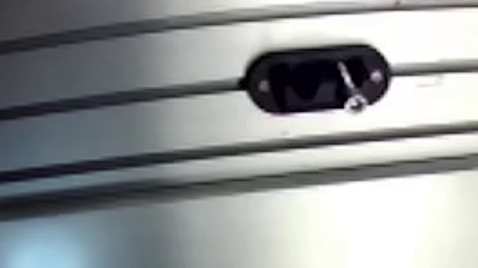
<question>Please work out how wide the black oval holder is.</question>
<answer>approx. 4.5 centimetres</answer>
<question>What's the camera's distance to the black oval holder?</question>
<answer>approx. 47.7 centimetres</answer>
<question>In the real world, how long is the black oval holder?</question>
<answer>approx. 10.9 centimetres</answer>
